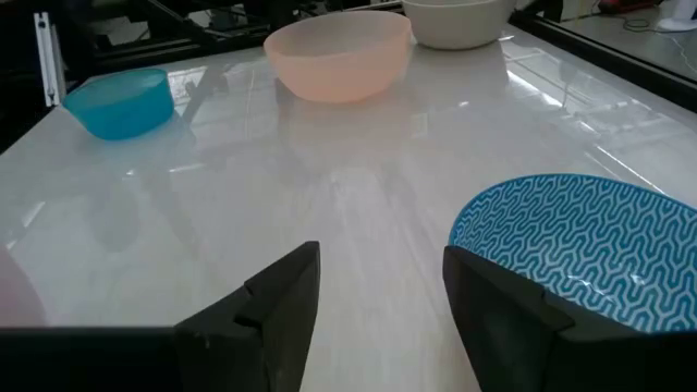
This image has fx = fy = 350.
Please tell me the depth of the spot at pixel <492, 204> as seen from the camera. (Unit: centimetres) Leave out the unit.
=> 19.3
Of the spot at pixel <99, 277> and the spot at pixel <162, 123>, which one is farther from the camera?
=> spot at pixel <162, 123>
how much further back is the spot at pixel <392, 240> compared to the spot at pixel <184, 316>
(Unit: centimetres) Leave out the unit.
=> 3.4
